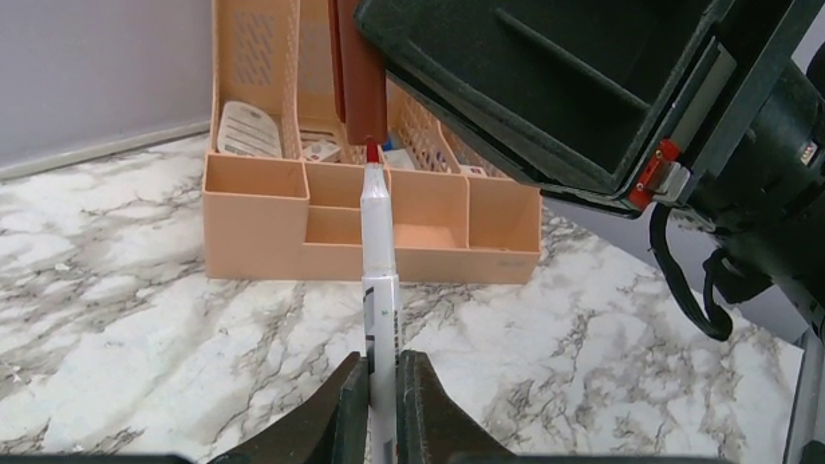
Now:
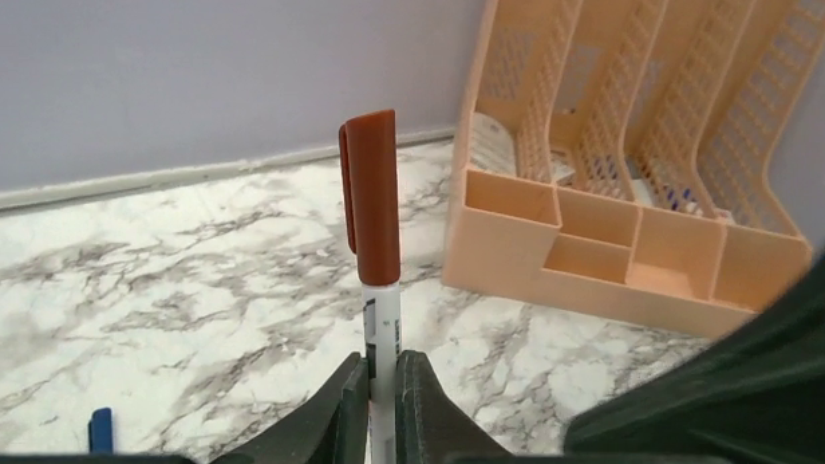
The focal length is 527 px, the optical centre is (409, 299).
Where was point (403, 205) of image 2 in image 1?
[160, 204]
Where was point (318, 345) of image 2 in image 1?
[60, 366]
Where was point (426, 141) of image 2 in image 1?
[184, 136]
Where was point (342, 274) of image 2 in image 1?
[88, 285]
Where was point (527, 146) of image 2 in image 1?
[287, 128]
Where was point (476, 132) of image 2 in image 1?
[232, 120]
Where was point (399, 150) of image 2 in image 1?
[153, 148]
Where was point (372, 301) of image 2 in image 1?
moved
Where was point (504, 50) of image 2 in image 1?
[247, 34]
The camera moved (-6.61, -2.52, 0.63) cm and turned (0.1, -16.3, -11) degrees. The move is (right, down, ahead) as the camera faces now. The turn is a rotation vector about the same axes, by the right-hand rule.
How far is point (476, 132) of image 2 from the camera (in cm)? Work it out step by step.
Same point in image 1: (232, 120)
Lens distortion: small
With the camera's turn undone = (232, 120) rotated by (-0.1, 16.3, 11) degrees = (422, 114)
Shift in x = 422 - 476 = -54 px
Pixels from centre = 422 - 409 = 13 px
Depth = (focal length * move right - pixels from centre * move ahead) / shift = (527 * (-6.61) - 13 * 0.63) / (-54) = (-3483.47 - 8.19) / (-54) = -3491.66 / (-54) = 64.7 cm
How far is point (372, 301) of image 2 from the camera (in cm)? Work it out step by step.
Same point in image 1: it moved, so can't triangulate
Depth ~ 13.6 cm
